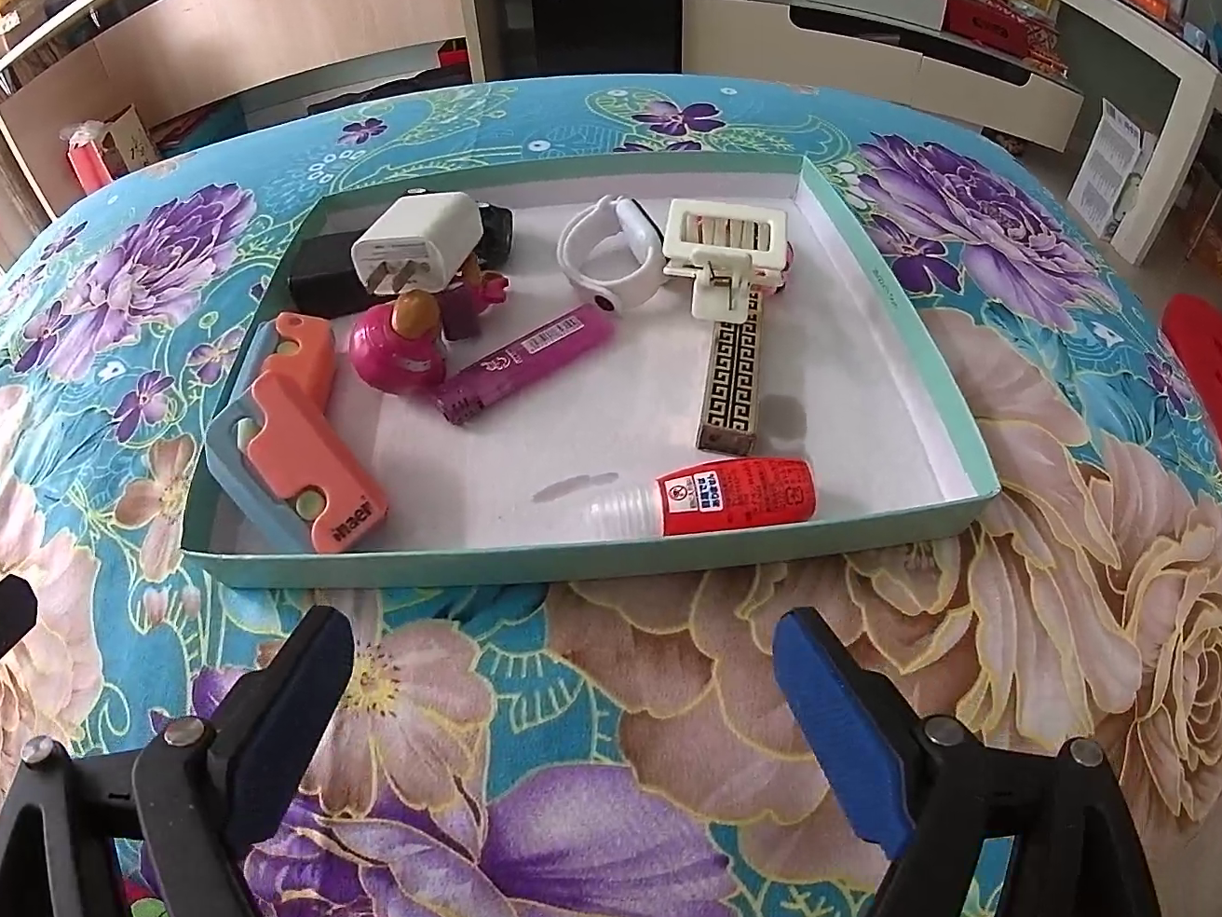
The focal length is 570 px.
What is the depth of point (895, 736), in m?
0.067
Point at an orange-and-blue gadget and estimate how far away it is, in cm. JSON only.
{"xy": [302, 437], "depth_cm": 18.5}
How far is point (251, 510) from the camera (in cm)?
18.1
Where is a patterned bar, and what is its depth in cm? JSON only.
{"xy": [730, 386], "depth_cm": 20.5}
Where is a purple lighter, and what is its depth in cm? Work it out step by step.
Position in the image: (530, 362)
Edges: (438, 410), (607, 315)
Span in the image = √((607 - 438)² + (410 - 315)²) = 194 px
Real span ≈ 8.2 cm
Distance = focal length · real span / span in the image = 570 · 8.2 / 194 = 24.1 cm
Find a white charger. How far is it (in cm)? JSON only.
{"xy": [418, 237], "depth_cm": 20.2}
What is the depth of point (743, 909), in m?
0.122
